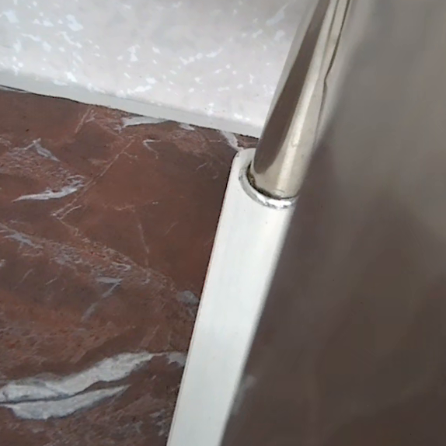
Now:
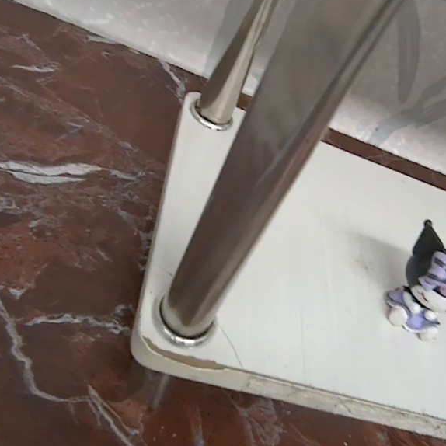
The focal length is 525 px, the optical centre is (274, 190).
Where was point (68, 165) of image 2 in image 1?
[101, 363]
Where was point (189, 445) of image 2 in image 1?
out of view
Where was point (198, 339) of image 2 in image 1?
out of view
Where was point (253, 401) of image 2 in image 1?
out of view
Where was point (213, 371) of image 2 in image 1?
out of view
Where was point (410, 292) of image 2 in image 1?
out of view
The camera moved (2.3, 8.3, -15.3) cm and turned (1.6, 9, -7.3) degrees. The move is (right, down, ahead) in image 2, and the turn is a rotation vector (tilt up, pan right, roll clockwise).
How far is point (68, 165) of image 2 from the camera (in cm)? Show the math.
In image 1: (101, 363)
Lens distortion: small, but non-square pixels can throw off triangulation
Depth ~ 36.9 cm
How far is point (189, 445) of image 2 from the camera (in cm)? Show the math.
In image 1: out of view, so can't triangulate
Depth ~ 27.6 cm
